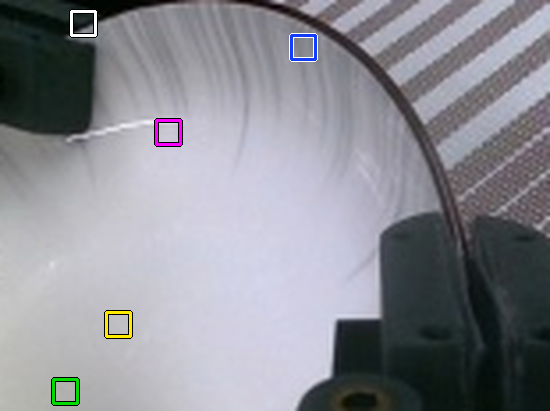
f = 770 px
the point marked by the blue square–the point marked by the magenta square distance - 4.6 cm
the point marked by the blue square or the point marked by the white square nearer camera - The point marked by the blue square
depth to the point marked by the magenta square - 19.1 cm
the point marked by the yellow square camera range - 19.4 cm
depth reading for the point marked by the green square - 19.4 cm
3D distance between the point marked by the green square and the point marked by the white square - 8.9 cm
